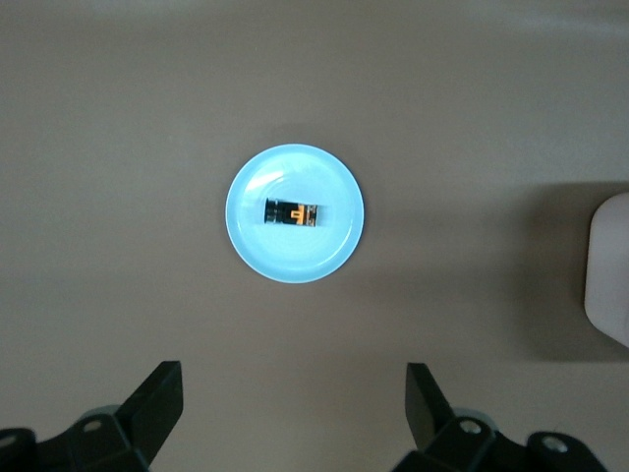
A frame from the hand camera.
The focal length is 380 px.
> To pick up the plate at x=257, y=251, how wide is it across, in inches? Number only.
7.3
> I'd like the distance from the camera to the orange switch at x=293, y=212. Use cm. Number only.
49.0
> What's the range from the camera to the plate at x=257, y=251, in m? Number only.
0.531
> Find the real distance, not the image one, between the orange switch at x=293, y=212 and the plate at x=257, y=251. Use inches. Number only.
3.3
